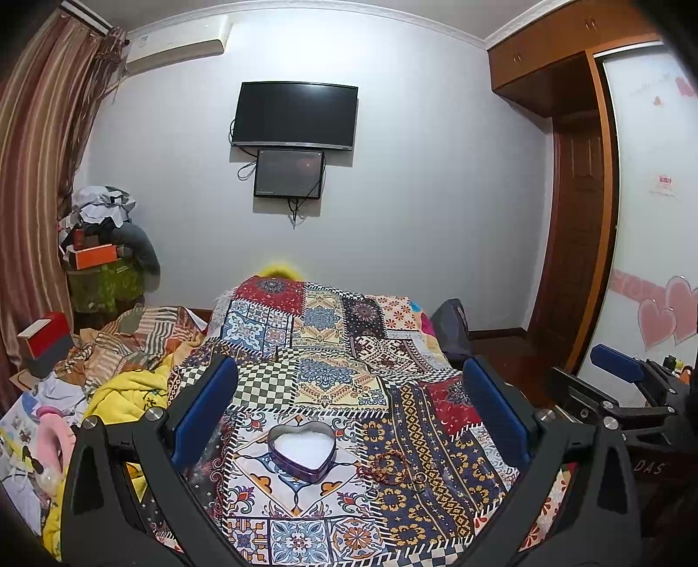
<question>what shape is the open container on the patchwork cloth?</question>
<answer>It's heart-shaped.</answer>
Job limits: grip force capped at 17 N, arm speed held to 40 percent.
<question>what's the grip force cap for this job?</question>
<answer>The grip force is capped at 17 N.</answer>
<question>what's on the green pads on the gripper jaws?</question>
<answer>The pads are blue, not green.</answer>
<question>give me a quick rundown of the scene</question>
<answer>It's a bedroom-like room with a patterned patchwork cloth spread out in front of the gripper, holding an open container and a string of reddish-brown beads. Clothes and fabric are piled on the left next to a striped curtain. Two dark screens hang on the far wall, with an air conditioner up in the left corner.</answer>
<question>Which is nearer to us in this shot, the spot at (579, 315) or the spot at (470, 331)? Return JSON.</question>
<answer>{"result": "spot at (579, 315)"}</answer>
<question>whats closer to the camera the spot at (501, 126) or the spot at (263, 332)
Return JSON.</question>
<answer>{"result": "spot at (263, 332)"}</answer>
<question>I need the actual distance from the wooden door seen at (575, 244) to the spot at (579, 315), not the on-screen one. Use meters. Return JSON.</question>
<answer>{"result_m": 0.54}</answer>
<question>Which of the wooden door seen at (575, 244) or the purple heart-shaped tin seen at (302, 454) is the shorter distance from the camera? Return JSON.</question>
<answer>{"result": "purple heart-shaped tin"}</answer>
